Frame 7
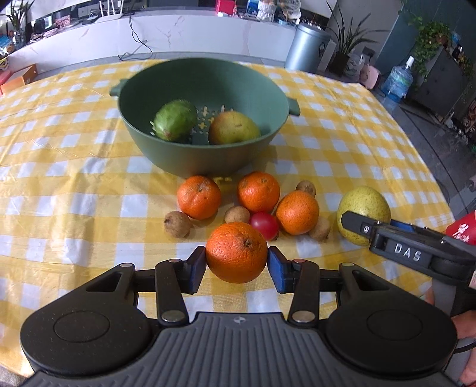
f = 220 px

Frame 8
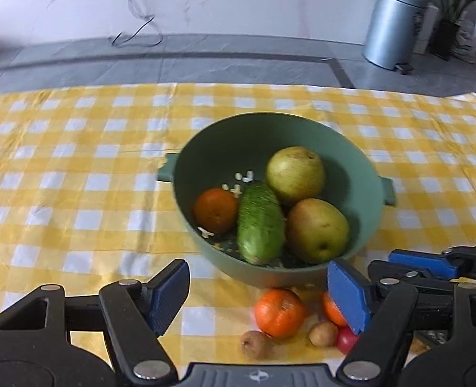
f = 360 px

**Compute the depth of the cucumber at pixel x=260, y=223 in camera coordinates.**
Looks like 26.4 centimeters.

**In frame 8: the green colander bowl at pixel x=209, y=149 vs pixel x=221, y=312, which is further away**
The green colander bowl at pixel x=209, y=149 sits farther back.

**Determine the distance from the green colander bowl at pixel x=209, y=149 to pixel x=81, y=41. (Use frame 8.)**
roughly 151.5 centimeters

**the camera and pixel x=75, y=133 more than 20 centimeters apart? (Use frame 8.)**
yes

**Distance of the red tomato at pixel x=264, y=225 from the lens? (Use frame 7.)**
It's 21.2 centimeters away.

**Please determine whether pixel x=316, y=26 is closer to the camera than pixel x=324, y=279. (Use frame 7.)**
no

